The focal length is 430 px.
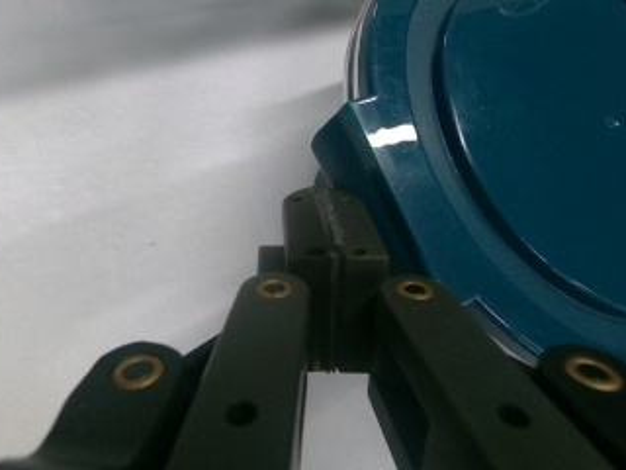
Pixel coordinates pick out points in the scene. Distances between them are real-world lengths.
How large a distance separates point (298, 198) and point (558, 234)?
6.2 cm

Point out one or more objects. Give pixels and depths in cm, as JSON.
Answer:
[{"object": "lid clip", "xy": [366, 147], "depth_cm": 9.6}]

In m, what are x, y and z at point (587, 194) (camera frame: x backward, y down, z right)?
(-0.109, -0.010, 0.068)

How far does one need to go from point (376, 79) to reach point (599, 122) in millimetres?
67

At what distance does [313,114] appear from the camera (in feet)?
0.57

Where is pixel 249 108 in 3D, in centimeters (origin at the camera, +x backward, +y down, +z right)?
(-16.4, -4.9, -2.5)

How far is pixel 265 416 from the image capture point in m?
0.05

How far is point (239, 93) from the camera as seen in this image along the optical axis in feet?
0.54

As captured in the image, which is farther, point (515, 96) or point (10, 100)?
point (10, 100)

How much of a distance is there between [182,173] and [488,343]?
0.12 m

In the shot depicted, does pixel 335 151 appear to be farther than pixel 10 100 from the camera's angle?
No

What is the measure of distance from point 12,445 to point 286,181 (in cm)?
11.5

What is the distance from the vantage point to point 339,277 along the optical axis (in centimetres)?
8.3

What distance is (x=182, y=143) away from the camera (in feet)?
0.49

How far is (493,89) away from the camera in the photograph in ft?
0.35

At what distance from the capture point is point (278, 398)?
5.4cm

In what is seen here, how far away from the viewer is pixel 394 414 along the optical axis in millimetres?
74

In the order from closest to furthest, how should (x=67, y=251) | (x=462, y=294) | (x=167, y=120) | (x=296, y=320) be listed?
(x=296, y=320)
(x=462, y=294)
(x=67, y=251)
(x=167, y=120)
